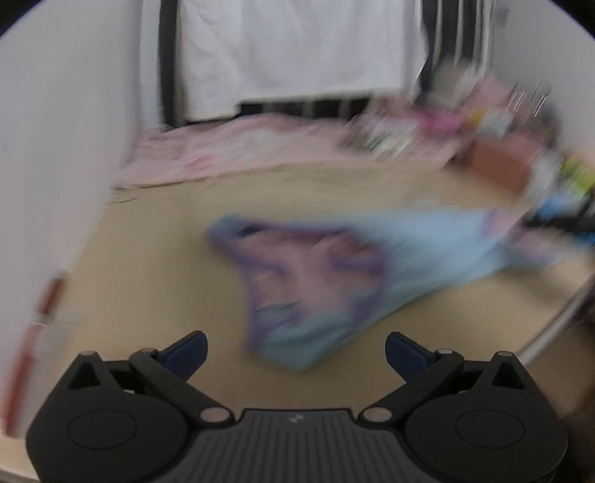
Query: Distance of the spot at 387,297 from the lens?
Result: 23.3 centimetres
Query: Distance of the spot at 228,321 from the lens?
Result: 20.8 centimetres
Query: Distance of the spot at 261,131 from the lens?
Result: 70.3 centimetres
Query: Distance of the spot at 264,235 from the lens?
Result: 30.8 centimetres
